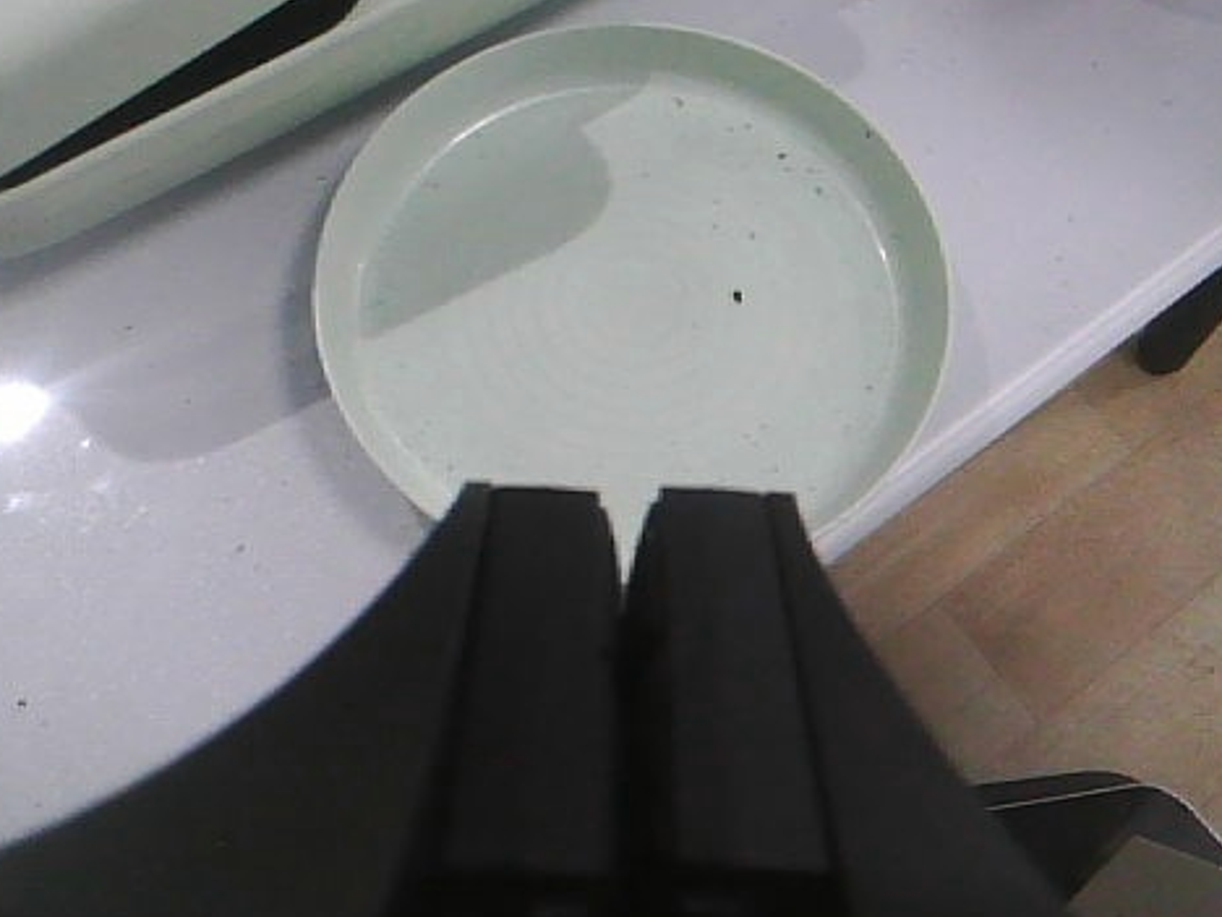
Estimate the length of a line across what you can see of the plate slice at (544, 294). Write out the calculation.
Actual size: about 18.4 cm
Edges: (317, 311), (942, 266)
Apparent size = sqrt((942 - 317)^2 + (311 - 266)^2) = 627 px
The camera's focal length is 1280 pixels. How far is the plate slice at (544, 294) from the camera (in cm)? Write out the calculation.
Distance from the camera = focal length * actual size / apparent size = 1280 * 18.4 / 627 = 37.6 cm
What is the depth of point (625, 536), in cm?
35.4
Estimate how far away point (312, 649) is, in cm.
33.7
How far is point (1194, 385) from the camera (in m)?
1.26
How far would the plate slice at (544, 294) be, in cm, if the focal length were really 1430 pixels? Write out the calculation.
Distance from the camera = focal length * actual size / apparent size = 1430 * 18.4 / 627 = 42.0 cm
